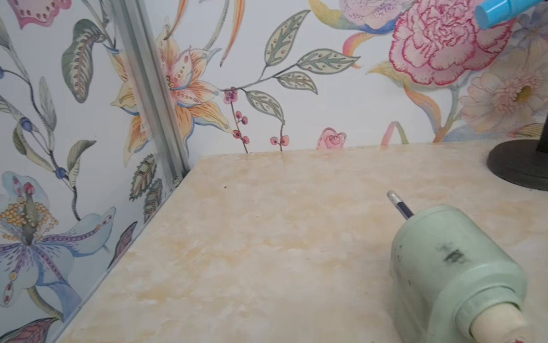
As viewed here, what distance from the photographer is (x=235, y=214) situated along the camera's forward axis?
0.387 metres

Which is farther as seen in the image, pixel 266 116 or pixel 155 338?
pixel 266 116

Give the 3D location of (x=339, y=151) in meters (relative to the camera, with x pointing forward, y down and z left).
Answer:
(0.511, -0.029, -0.108)

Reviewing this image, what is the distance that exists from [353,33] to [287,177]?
0.212 meters

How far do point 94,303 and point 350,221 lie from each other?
274 mm

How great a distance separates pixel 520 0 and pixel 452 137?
0.215 m

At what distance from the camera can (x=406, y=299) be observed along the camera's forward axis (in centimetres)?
19.6

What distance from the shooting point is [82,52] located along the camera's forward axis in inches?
15.69

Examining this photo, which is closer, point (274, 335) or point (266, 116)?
point (274, 335)

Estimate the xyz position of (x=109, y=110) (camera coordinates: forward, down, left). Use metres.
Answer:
(0.436, -0.077, 0.226)

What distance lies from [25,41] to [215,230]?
26.6cm

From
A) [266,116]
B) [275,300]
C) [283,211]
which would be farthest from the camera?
[266,116]

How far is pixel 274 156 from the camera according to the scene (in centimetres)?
52.6

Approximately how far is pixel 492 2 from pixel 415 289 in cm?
28.8

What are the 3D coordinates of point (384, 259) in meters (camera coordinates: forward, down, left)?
(0.287, 0.080, -0.106)

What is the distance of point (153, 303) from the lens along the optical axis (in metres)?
0.277

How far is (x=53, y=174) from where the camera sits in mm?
345

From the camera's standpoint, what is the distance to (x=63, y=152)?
1.182 feet

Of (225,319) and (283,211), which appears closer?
(225,319)

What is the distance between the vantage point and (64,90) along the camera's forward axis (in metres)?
0.370

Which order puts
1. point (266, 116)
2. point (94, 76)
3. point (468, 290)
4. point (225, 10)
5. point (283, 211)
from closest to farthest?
point (468, 290) → point (283, 211) → point (94, 76) → point (225, 10) → point (266, 116)

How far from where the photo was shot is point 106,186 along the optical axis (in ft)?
1.377

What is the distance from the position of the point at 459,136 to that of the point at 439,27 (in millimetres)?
157
